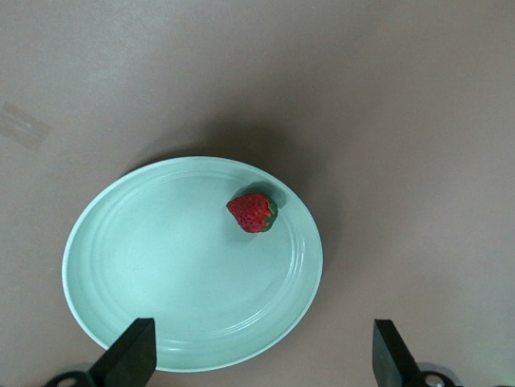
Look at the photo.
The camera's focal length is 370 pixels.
(1) Does this frame include the plate? Write 1 for yes and 0 for no.
Solution: 1
(2) How much distance separates the camera from the strawberry?
Solution: 27.4 centimetres
